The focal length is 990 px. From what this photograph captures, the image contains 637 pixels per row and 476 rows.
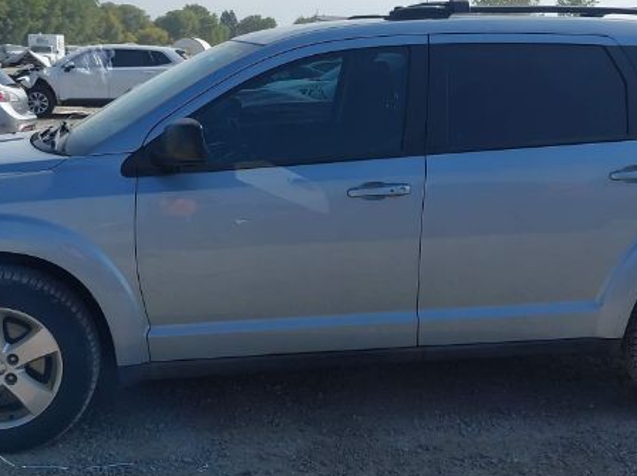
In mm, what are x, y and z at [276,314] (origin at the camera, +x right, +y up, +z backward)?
(-180, -327, -4255)

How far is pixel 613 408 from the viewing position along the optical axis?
4.77 m

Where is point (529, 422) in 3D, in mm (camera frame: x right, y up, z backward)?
(965, -844, -4588)

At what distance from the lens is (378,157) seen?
14.0 ft

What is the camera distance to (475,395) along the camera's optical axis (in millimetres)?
4899

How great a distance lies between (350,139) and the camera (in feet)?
14.1

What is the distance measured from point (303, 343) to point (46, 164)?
1.35 m

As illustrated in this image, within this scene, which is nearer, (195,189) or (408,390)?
(195,189)

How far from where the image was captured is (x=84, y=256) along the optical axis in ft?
13.3

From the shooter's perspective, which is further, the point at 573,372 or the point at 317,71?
the point at 573,372

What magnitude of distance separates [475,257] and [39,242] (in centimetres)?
184

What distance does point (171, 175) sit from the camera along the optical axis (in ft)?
13.6

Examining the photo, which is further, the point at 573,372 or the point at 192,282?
the point at 573,372

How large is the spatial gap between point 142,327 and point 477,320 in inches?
57.3

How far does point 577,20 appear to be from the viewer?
15.5 ft

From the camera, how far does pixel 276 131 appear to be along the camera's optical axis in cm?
429

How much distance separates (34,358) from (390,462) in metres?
1.52

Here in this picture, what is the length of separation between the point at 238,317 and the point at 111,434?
781mm

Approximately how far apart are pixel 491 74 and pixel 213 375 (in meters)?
1.86

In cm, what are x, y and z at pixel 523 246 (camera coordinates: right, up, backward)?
(90, -4, -435)

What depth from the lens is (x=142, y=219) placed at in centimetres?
409
